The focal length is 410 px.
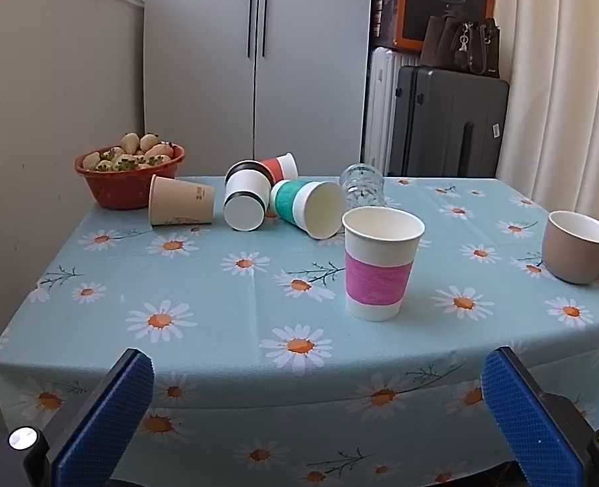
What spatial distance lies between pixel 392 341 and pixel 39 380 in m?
0.321

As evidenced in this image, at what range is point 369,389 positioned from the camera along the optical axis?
0.339m

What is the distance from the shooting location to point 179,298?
1.322 feet

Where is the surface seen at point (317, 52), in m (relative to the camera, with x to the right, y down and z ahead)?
(0.075, -0.849, 1.700)

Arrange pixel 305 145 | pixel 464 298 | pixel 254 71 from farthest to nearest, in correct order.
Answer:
pixel 305 145, pixel 254 71, pixel 464 298

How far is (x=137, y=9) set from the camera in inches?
58.83

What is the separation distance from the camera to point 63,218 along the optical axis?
102.0 centimetres

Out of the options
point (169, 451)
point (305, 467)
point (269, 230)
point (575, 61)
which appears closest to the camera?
point (169, 451)

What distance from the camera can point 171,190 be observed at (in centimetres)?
52.9

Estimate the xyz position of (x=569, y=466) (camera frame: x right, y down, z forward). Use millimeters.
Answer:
(52, 44, 59)

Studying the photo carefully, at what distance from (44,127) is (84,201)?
0.338 m

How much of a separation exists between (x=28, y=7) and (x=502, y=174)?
1627 mm

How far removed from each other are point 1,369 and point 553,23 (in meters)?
1.648

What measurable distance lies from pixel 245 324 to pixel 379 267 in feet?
0.432

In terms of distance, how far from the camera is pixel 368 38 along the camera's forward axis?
168.9 cm

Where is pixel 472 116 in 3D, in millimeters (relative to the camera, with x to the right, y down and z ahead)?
(635, -469, 1378)

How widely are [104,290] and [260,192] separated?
24.7cm

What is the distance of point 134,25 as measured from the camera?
4.907 ft

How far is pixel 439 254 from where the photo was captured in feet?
1.679

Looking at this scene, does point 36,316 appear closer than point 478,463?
Yes

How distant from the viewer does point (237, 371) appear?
0.320 meters

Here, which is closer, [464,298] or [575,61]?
[464,298]

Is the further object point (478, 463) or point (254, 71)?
point (254, 71)
